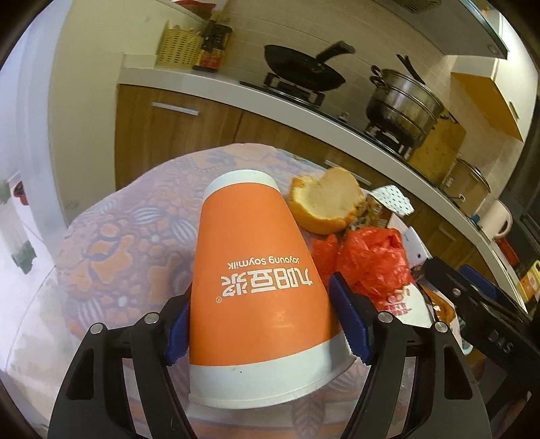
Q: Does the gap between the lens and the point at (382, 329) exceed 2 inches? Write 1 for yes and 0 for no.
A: 1
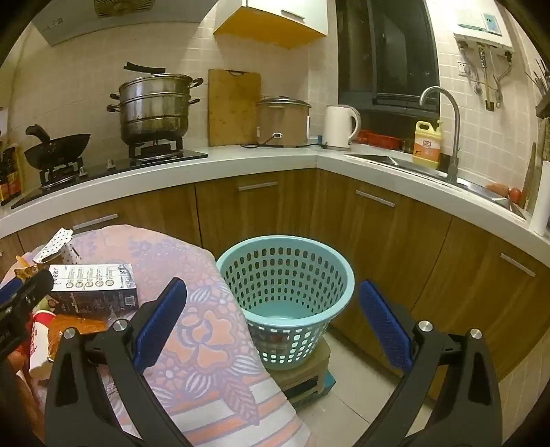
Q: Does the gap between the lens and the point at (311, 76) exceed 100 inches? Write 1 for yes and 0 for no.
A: 0
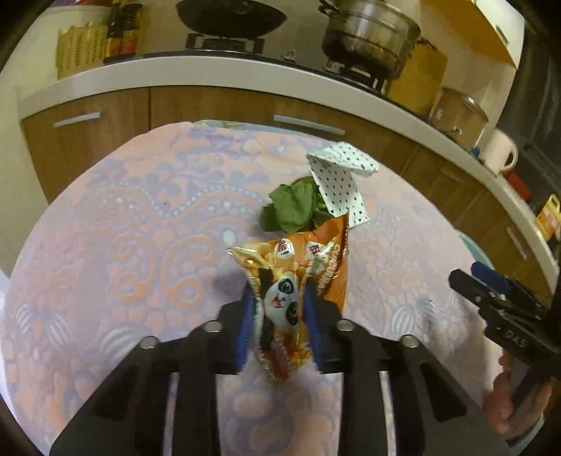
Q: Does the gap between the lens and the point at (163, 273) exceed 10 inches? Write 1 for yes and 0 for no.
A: 0
